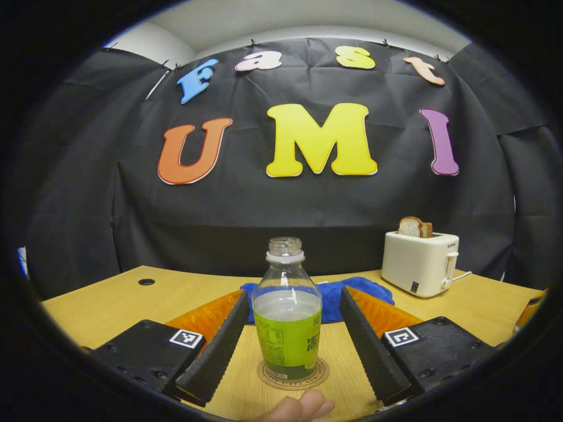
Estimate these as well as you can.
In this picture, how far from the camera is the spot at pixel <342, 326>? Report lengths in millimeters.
231 mm
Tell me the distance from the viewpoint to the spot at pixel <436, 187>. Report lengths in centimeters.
45.6 cm
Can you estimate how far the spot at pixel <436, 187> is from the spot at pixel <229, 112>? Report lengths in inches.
30.2 in
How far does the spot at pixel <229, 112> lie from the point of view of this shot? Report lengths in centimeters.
56.4 cm
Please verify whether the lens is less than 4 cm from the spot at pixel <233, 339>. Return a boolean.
false
